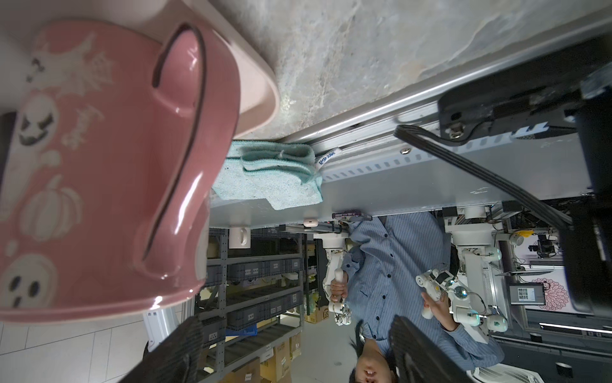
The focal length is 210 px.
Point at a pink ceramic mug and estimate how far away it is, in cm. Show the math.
Pixel: (128, 116)
Edges: (115, 314), (122, 28)
Apparent size = sqrt((122 - 115)**2 + (314 - 28)**2) = 286 px
Actual size ~ 11.4 cm
Distance = focal length * actual size / apparent size = 210 * 11.4 / 286 = 8.4 cm
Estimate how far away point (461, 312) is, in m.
0.633
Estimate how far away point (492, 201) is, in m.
0.511
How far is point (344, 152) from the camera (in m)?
0.234
